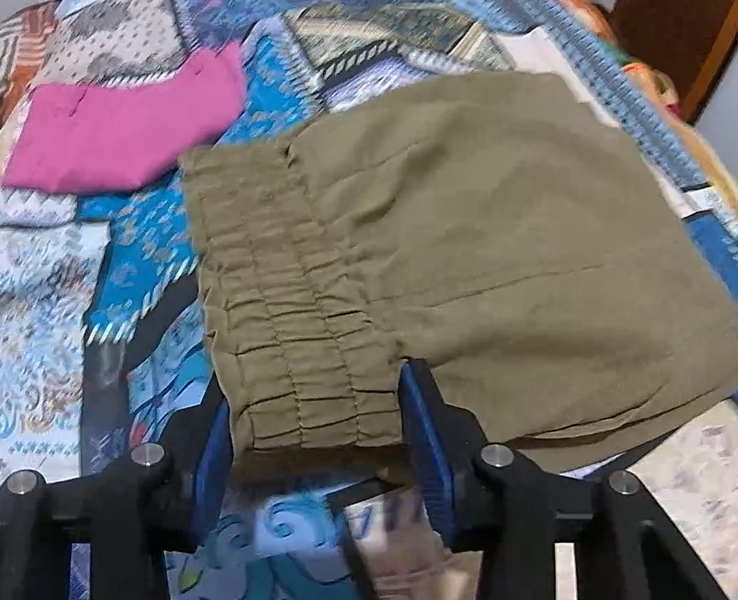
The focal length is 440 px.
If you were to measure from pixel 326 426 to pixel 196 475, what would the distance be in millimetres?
52

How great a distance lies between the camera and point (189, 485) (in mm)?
71

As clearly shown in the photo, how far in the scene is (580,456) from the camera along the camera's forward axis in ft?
0.473

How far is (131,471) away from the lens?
0.068 m

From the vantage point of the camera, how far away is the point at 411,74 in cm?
31.7

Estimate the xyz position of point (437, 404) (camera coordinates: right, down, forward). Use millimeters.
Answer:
(16, 24, 100)

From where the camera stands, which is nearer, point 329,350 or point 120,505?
point 120,505

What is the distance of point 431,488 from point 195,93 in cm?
39.1

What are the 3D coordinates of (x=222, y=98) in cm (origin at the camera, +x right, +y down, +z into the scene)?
(-12.3, -17.1, 33.0)

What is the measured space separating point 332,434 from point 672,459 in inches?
5.78

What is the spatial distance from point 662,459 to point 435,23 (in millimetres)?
444

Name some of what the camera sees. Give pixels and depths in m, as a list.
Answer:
- patchwork bedspread (48,316): 0.246 m
- folded pink garment (120,130): 0.343 m

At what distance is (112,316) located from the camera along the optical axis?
261 millimetres

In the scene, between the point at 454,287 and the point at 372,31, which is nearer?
the point at 454,287

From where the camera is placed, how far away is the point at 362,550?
137 mm

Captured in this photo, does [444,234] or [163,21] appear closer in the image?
[444,234]

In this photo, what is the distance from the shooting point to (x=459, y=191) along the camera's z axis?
198 millimetres

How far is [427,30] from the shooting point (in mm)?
381
